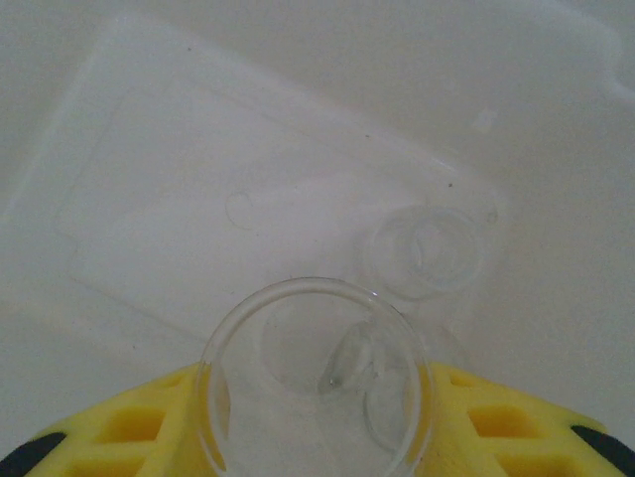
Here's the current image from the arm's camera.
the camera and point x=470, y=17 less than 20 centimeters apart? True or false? True.
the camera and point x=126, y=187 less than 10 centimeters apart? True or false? False.
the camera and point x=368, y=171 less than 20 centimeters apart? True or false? False.
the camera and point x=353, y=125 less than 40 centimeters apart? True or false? True.
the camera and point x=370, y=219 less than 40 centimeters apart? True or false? True.
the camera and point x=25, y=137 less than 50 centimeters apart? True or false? True.
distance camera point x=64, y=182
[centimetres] 22.6 centimeters.
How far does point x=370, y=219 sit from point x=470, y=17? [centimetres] 12.0 centimeters.
